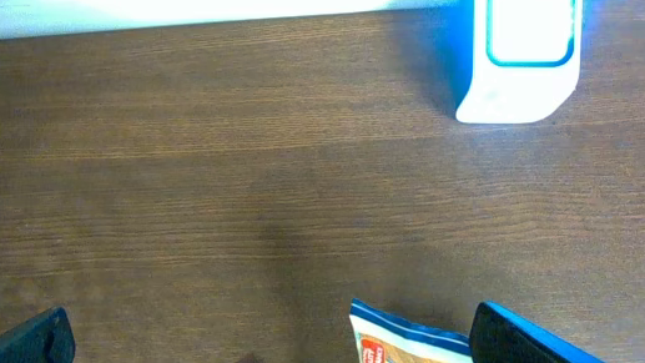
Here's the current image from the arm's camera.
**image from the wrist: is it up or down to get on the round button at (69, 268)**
not in this picture

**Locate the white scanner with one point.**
(523, 40)

